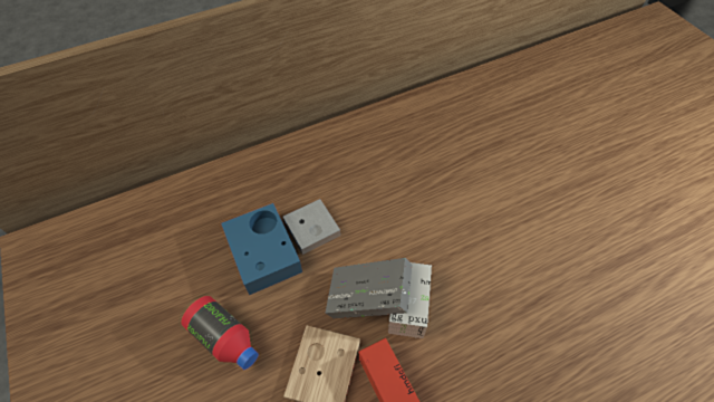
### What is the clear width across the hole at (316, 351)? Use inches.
1

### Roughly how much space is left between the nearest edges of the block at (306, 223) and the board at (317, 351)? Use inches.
5

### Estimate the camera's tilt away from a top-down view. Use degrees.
34

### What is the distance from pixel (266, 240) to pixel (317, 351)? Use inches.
8

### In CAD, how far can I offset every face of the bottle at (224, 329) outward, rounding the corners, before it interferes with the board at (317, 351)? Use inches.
2

